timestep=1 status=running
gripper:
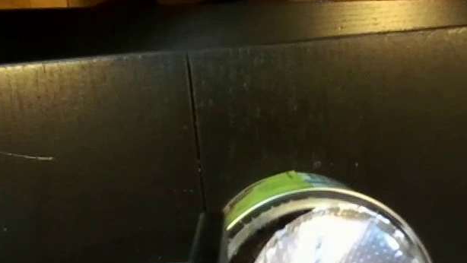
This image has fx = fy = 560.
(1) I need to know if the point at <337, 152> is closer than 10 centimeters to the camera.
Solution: No
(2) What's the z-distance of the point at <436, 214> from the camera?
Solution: Roughly 24.7 centimeters
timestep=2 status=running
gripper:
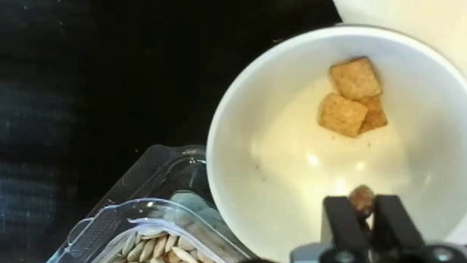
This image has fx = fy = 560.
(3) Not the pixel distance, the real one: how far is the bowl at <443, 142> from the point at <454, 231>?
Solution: Roughly 3.8 centimeters
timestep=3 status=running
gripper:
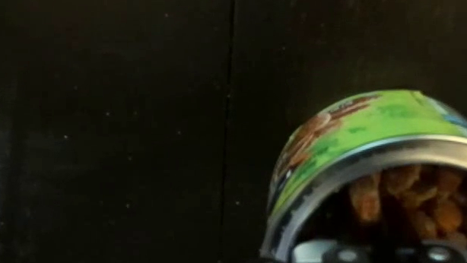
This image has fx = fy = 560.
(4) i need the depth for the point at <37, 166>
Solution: Roughly 21.7 centimeters
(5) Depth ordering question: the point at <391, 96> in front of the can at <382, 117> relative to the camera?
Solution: No
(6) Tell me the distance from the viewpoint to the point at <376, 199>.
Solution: Roughly 15.4 centimeters
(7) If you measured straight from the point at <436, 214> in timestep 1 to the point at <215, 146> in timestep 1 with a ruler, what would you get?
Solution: Roughly 10.4 centimeters
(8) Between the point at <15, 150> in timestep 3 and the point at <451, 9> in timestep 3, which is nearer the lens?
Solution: The point at <451, 9> in timestep 3
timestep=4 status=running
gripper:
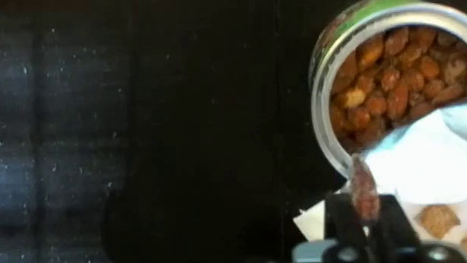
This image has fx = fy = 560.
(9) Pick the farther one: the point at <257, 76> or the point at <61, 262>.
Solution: The point at <61, 262>
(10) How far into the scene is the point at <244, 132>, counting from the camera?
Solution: Roughly 31.7 centimeters
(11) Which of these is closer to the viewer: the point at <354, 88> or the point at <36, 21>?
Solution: The point at <354, 88>
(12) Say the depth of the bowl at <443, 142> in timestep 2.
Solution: Roughly 23.5 centimeters
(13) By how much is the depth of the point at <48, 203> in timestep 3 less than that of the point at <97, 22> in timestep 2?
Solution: 6.2 centimeters
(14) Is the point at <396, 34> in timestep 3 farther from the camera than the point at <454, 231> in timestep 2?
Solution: No
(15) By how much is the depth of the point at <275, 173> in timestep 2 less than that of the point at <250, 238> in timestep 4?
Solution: 6.7 centimeters
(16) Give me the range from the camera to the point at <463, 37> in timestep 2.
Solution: Roughly 26.0 centimeters
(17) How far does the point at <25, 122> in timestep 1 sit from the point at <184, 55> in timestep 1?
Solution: Roughly 7.4 centimeters
